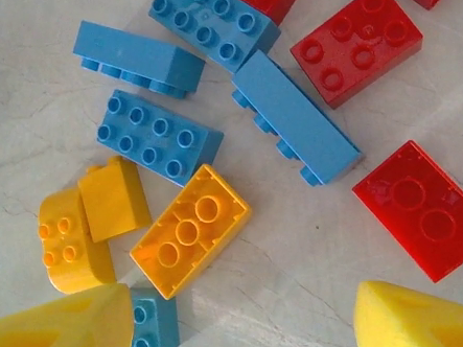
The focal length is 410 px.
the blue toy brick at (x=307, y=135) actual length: 6.4 cm.
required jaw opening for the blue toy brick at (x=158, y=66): 2.5 cm.
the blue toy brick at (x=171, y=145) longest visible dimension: 6.5 cm.
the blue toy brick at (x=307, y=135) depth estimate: 17.0 cm.
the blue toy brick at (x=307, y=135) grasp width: 2.0 cm.
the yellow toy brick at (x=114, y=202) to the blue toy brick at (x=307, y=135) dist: 11.7 cm.
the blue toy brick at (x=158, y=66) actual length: 7.0 cm.
